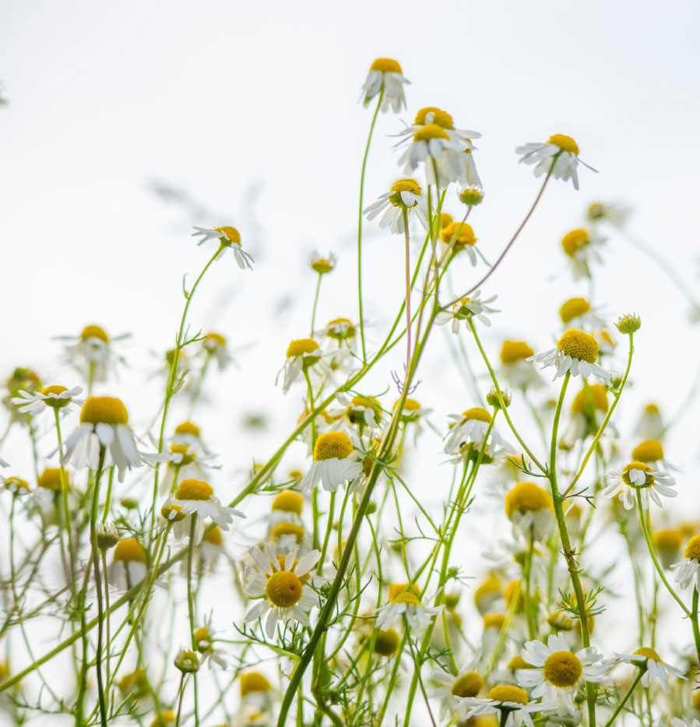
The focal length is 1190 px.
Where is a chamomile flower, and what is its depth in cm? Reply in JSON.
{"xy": [558, 670], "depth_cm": 25.8}
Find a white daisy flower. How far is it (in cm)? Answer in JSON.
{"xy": [280, 587], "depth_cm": 26.1}
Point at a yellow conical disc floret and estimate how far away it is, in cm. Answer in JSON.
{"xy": [103, 411], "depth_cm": 23.7}
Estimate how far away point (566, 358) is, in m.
0.276
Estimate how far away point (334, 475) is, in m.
0.263
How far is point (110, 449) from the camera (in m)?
0.234
